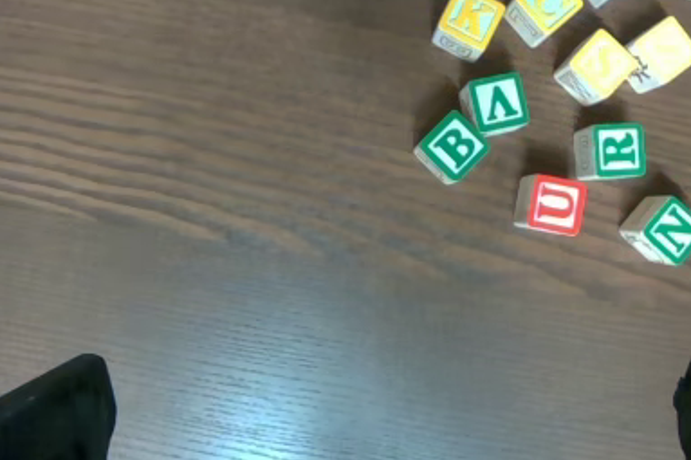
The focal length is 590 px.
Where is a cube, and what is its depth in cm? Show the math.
Position in the image: (495, 101)
Opposite edges: (466, 111), (525, 99)
Apparent size = sqrt((525 - 466)^2 + (111 - 99)^2) = 60 px
Actual size ≈ 3.4 cm
Distance from the camera = focal length * actual size / apparent size = 590 * 3.4 / 60 = 33.4 cm
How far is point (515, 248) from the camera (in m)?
0.357
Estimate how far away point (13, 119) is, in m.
0.342
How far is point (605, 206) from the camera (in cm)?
36.1
